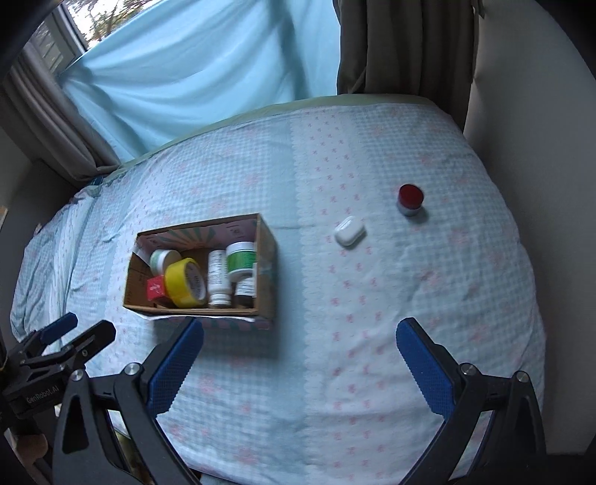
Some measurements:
Query: From this vantage point, how far off is the white earbud case located at [349, 230]? Reply in plain English.
Result: Approximately 16.4 in.
Query: width check, the white earbud case located at [349, 230] vs 1 in: is it wider
Result: yes
Query: Range to the red-capped jar located at [411, 200]? Reply in plain English.
Result: The camera is 15.4 in from the red-capped jar located at [411, 200].
